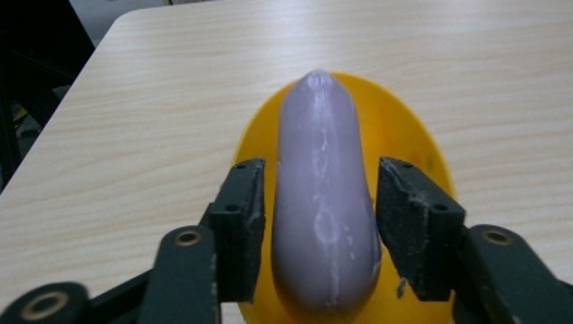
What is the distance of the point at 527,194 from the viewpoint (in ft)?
0.534

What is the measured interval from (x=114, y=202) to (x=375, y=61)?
0.674 ft

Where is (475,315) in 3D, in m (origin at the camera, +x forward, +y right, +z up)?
(0.061, 0.037, -0.030)

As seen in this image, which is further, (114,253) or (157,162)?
(157,162)

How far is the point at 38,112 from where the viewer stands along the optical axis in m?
1.109

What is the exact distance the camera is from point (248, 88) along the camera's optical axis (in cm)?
24.0

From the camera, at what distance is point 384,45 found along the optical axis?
0.874 ft

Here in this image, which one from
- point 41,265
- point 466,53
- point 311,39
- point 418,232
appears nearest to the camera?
point 418,232

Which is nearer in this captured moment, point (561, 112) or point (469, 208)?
point (469, 208)

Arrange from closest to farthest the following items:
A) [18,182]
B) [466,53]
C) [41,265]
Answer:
1. [41,265]
2. [18,182]
3. [466,53]

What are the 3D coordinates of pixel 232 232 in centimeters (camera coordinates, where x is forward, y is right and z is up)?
(7.4, -1.2, -1.6)

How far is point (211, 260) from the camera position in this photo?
6.2 centimetres

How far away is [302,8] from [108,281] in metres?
0.290

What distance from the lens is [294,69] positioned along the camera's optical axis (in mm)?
252

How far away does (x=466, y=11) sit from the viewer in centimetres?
29.4

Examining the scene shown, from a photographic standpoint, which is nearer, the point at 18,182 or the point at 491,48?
the point at 18,182

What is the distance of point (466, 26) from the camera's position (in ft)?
0.907

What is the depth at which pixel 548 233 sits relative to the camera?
0.487 feet

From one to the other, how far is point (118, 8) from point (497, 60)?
8.525 ft

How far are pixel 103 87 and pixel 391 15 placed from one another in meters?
0.258

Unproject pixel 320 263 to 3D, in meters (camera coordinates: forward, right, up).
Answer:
(0.075, 0.008, -0.023)

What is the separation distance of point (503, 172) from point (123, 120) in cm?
24.2

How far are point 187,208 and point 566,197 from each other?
0.196 m
